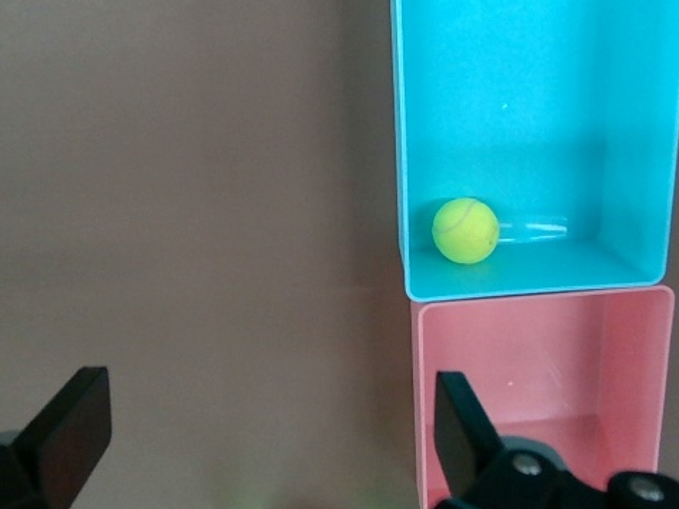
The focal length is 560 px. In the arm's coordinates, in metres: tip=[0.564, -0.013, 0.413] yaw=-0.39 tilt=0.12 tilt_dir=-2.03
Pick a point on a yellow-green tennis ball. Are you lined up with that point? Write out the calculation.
Yellow-green tennis ball: pixel (463, 229)
Spot straight below the gripper: (302, 145)
Gap right in the picture ≈ 0.161 m
Gap up in the picture ≈ -0.081 m
Picture right, in the arm's axes = (cos(yaw), sin(yaw)) = (cos(-0.39), sin(-0.39)) = (0.925, -0.380)
Picture up, in the arm's axes = (-sin(yaw), cos(yaw)) = (0.380, 0.925)
Move = gap right × picture right + gap up × picture up = 0.161 × (0.925, -0.380) + (-0.081) × (0.380, 0.925) = (0.118, -0.136) m
Goal = tip + move = (0.564, -0.013) + (0.118, -0.136) = (0.682, -0.149) m
Length of the move = √(0.118² + (-0.136)²) = 0.180 m
Lined up (within 0.02 m)? 0.180 ≥ 0.02, so no
